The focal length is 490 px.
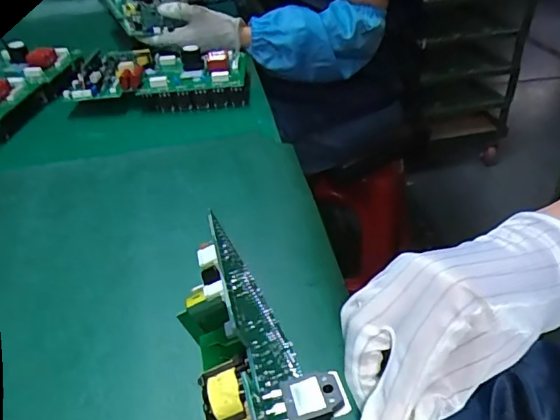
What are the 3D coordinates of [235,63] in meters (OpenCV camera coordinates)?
(-0.059, -0.196, 0.650)

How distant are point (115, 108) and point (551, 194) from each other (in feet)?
5.25

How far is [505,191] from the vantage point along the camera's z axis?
68.18 inches

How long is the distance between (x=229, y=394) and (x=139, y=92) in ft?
1.65

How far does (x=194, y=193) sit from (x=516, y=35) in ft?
4.76

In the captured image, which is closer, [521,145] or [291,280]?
[291,280]

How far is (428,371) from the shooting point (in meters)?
0.23

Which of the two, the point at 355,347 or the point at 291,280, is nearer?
the point at 355,347

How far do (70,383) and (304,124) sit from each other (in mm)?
622

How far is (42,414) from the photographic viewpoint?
0.28 metres

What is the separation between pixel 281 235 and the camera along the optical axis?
15.99 inches

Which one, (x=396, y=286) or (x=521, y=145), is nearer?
(x=396, y=286)

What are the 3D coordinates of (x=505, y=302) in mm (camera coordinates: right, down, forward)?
(109, 45, 236)

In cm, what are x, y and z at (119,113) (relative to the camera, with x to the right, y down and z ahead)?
(-20.2, -12.1, 61.3)

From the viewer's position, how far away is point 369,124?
911 mm

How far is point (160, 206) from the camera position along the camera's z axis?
0.45 m

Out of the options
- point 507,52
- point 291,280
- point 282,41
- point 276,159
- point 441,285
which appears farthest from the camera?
point 507,52

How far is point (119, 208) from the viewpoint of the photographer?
17.77 inches

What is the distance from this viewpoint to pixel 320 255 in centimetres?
38.4

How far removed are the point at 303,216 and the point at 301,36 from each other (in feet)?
1.41

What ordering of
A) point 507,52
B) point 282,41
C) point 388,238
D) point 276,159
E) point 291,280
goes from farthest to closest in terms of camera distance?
point 507,52 → point 388,238 → point 282,41 → point 276,159 → point 291,280

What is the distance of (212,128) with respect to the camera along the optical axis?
0.57 meters
